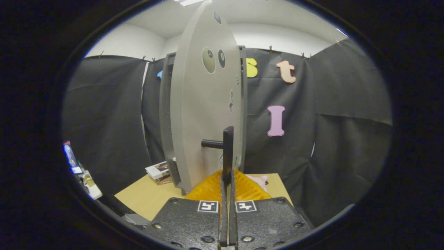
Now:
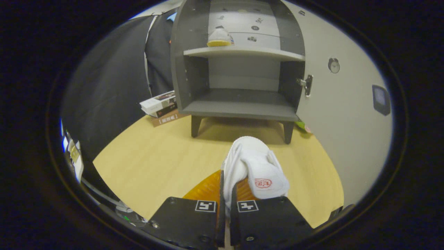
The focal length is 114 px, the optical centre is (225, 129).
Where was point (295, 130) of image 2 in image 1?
hidden
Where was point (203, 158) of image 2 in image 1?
hidden
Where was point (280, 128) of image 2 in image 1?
hidden
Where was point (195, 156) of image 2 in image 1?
hidden
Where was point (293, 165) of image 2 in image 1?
hidden
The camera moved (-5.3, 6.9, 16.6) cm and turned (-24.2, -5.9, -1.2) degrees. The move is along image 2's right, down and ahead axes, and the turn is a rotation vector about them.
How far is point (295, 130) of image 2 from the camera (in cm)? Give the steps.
Same point in image 1: hidden, so can't triangulate
Estimated depth: about 40.5 cm
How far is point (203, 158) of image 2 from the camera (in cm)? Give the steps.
Same point in image 1: hidden, so can't triangulate
Estimated depth: about 30.0 cm
